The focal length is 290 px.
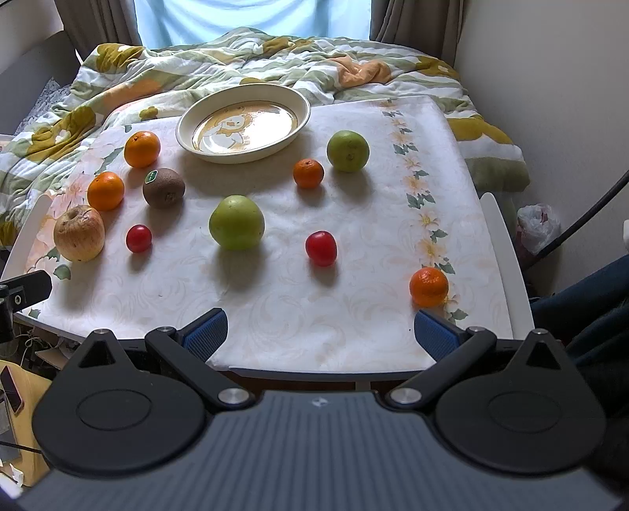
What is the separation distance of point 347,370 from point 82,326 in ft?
0.939

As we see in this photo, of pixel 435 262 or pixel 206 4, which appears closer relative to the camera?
pixel 435 262

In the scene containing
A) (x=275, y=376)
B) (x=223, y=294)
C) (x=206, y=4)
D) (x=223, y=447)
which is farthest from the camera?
(x=206, y=4)

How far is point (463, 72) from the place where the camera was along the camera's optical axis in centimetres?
108.2

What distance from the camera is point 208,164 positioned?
37.2 centimetres

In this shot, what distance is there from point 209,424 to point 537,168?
1.000 m

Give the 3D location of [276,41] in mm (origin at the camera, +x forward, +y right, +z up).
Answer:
(1046, -183, 872)

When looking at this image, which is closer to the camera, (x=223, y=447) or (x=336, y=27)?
(x=223, y=447)

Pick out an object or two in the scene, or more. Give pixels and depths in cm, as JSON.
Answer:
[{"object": "cloth-covered table", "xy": [354, 315], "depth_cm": 26.1}]

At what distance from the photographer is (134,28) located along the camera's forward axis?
1010 mm

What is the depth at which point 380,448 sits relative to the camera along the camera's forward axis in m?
0.042

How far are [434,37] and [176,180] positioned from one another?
147.2 centimetres

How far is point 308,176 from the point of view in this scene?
33.0 cm

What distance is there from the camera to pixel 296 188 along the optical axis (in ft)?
1.136

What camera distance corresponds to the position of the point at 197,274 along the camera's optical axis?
0.281m

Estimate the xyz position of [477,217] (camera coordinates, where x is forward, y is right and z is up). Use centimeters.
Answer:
(31.4, 19.1, 3.0)

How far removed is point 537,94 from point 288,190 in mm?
868

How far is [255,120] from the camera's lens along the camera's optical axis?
1.371 feet
